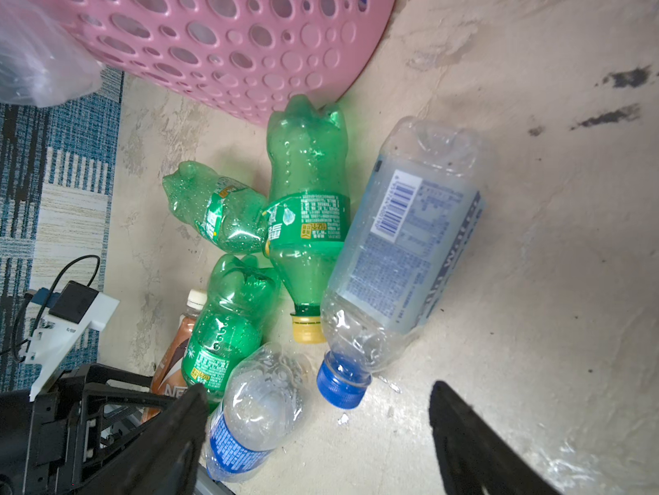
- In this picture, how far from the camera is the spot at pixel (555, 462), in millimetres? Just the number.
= 146
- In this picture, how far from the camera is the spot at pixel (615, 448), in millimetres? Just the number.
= 135
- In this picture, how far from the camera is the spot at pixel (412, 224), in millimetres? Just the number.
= 141
